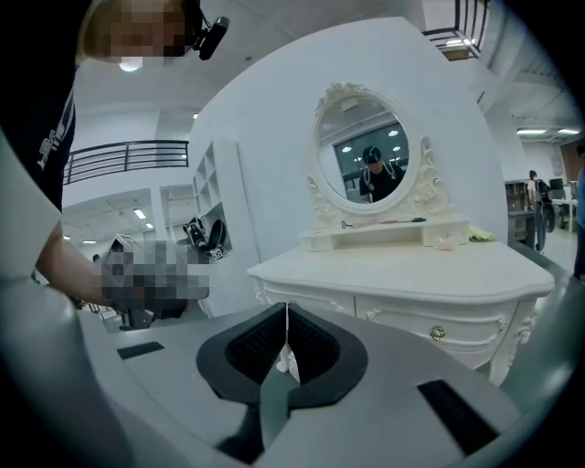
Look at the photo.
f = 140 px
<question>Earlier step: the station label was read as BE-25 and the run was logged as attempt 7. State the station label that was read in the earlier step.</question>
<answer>The station label was read as BE-25.</answer>
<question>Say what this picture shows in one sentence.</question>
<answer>A fisheye view over a dark gripper shows a white vanity with an ornate oval mirror in a bright indoor space, with a person at the left.</answer>
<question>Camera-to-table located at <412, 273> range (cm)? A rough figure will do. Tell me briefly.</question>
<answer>Looks like 27 centimetres.</answer>
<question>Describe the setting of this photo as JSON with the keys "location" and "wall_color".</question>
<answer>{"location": "indoors", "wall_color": "white"}</answer>
